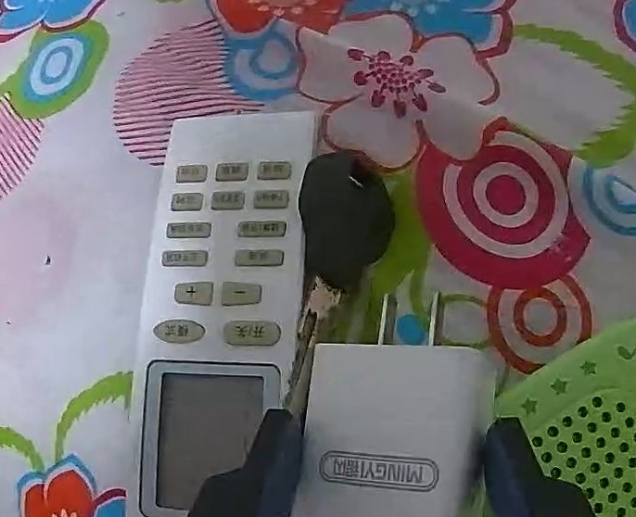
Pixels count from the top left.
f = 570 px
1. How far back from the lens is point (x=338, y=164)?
0.154 m
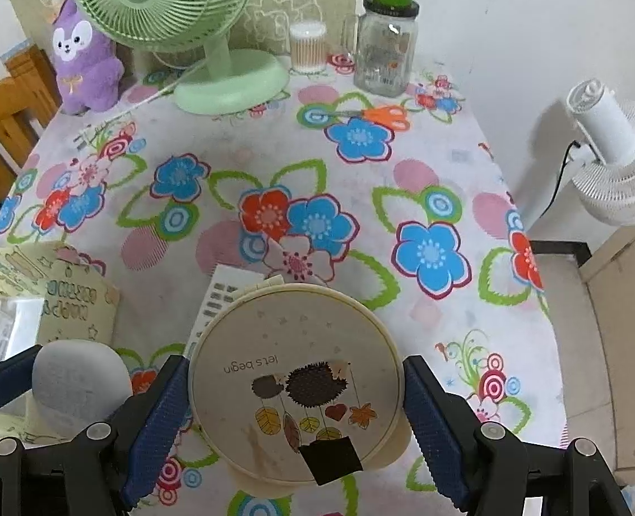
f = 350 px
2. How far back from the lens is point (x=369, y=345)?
0.109 m
